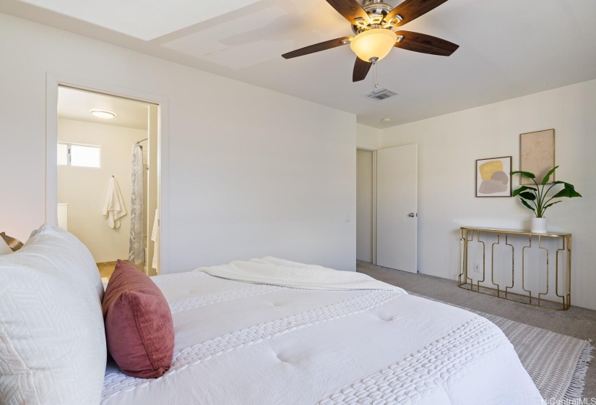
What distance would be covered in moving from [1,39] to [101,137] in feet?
10.3

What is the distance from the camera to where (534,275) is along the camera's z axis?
3.62m

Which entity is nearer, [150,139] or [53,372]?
[53,372]

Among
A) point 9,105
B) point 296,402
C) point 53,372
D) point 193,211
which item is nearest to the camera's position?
point 53,372

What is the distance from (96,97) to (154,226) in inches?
72.5

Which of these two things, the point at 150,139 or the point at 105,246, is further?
the point at 105,246

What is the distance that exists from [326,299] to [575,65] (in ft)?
11.3

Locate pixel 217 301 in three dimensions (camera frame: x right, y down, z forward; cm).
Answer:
(-40, 49, 148)

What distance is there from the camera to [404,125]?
5.04m

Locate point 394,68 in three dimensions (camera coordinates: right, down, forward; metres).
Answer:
(0.96, -1.33, 2.97)

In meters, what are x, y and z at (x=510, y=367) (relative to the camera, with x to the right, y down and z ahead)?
(0.77, 0.59, 1.08)

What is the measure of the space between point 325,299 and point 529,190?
137 inches

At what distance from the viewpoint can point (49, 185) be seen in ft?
7.57

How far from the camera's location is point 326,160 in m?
4.16

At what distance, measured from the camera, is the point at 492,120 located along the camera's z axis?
4.00 metres

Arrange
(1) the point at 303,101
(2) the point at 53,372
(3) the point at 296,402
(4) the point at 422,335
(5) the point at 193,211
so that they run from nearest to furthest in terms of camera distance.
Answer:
(2) the point at 53,372
(3) the point at 296,402
(4) the point at 422,335
(5) the point at 193,211
(1) the point at 303,101

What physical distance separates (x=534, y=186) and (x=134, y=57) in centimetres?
457

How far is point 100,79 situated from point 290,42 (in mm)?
1628

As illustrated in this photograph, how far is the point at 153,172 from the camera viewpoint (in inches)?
139

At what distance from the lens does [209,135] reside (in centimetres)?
312

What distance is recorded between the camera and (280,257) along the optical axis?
12.1 ft

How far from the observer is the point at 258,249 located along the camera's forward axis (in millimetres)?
3482
